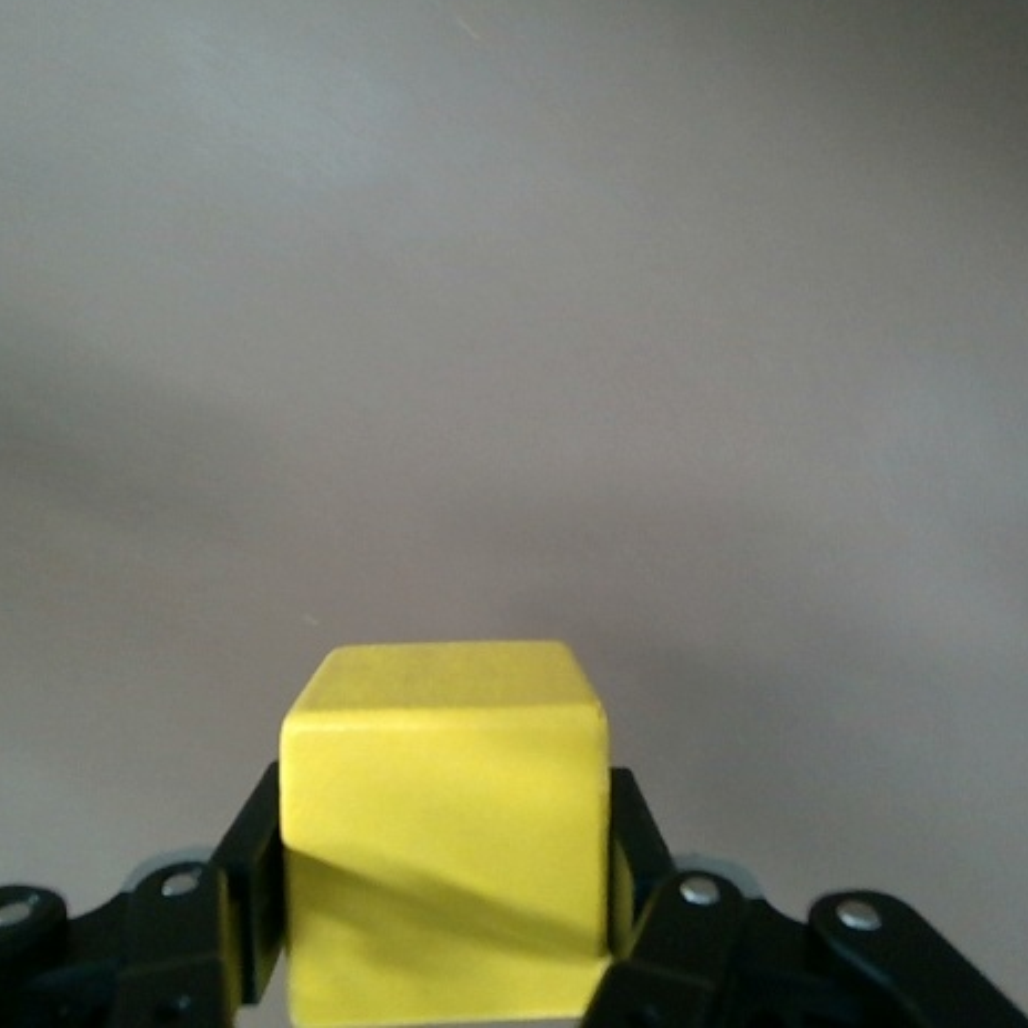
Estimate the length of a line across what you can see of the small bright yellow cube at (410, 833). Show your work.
True span ≈ 5.1 cm
Edge pixels: (283, 839), (608, 826)
Apparent span = √((608 − 283)² + (839 − 826)²) = 325 px
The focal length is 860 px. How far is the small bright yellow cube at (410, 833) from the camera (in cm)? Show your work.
Distance = focal length × true span ÷ apparent span = 860 × 5.1 ÷ 325 = 13.5 cm
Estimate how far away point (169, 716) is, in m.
0.396
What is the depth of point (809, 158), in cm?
34.0
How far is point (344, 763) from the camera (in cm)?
13.4
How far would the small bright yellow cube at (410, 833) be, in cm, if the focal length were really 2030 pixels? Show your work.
Distance = focal length × true span ÷ apparent span = 2030 × 5.1 ÷ 325 = 31.9 cm
